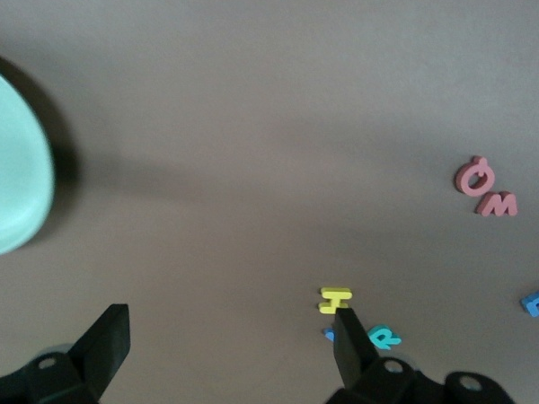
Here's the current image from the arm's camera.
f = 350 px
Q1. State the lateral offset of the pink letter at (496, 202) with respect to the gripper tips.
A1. 24.7 centimeters to the right

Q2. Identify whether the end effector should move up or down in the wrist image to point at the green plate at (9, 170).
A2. up

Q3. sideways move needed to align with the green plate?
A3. 21.6 centimeters to the left

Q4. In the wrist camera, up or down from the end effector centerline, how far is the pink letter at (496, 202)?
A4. 3.7 centimeters up

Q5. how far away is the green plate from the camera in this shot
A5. about 31.8 centimeters

